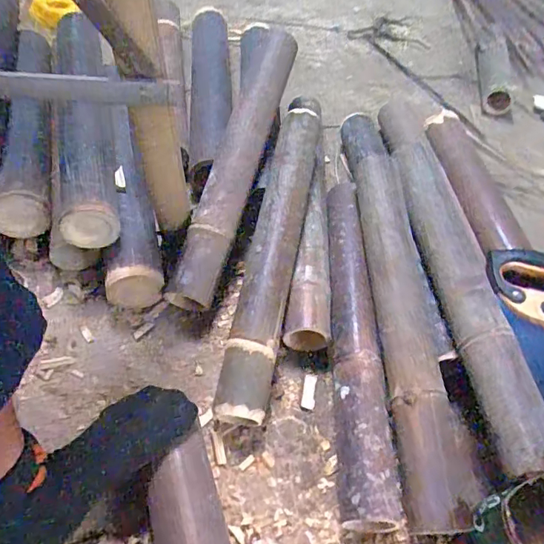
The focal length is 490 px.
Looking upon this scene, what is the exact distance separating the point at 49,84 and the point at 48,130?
0.345ft

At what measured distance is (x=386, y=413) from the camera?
58.4 cm

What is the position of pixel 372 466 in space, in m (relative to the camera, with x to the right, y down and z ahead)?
(0.107, 0.207, 0.525)

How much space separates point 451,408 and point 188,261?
0.382m

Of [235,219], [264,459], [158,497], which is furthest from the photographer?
[235,219]

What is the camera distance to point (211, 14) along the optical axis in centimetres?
101.2

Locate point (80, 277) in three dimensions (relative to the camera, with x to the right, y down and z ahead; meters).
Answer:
(-0.274, 0.008, 0.706)

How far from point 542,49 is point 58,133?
1.103 meters

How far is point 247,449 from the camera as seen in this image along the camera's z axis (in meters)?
0.601

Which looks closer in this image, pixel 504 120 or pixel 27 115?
pixel 27 115

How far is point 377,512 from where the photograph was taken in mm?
499

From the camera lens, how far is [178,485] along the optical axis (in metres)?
0.523

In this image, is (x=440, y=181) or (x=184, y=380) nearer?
(x=184, y=380)

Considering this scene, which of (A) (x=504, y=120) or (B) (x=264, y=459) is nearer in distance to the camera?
(B) (x=264, y=459)

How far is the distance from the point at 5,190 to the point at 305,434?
1.723 ft

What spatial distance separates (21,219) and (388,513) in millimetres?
602

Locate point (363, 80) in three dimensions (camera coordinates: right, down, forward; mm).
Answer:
(200, -419, 1078)

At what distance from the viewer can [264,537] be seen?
1.773 feet

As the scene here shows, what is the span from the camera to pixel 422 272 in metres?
0.674

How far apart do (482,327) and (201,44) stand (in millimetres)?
865

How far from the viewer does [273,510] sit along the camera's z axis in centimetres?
56.2

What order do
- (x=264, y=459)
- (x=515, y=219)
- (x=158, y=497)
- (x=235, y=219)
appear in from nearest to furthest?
(x=158, y=497) < (x=264, y=459) < (x=235, y=219) < (x=515, y=219)

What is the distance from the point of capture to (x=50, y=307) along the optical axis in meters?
0.686
